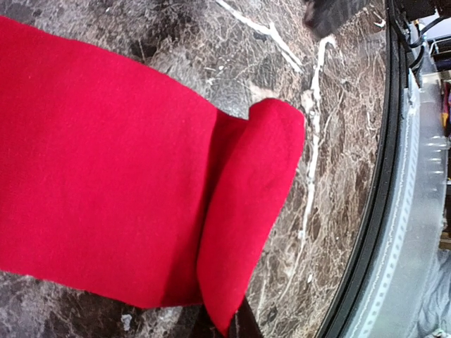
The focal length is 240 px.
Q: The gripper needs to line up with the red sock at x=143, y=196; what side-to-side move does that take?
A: Left: 2.6 cm.
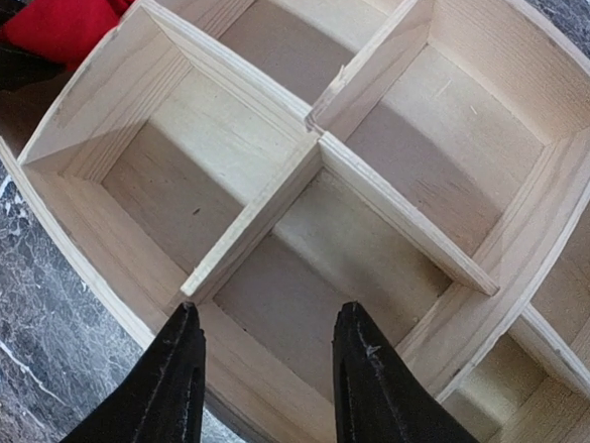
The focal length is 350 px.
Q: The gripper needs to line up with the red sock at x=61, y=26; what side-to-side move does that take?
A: Left: 7.4 cm.
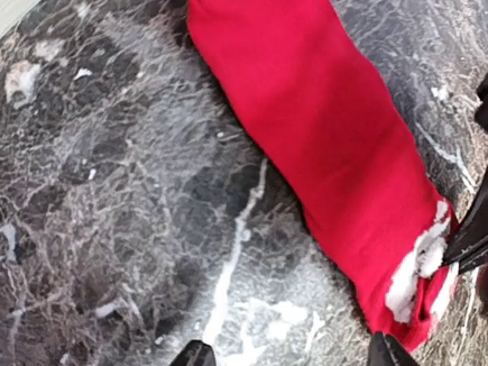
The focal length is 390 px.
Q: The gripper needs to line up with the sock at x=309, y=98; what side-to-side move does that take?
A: Right: 0.9 cm.
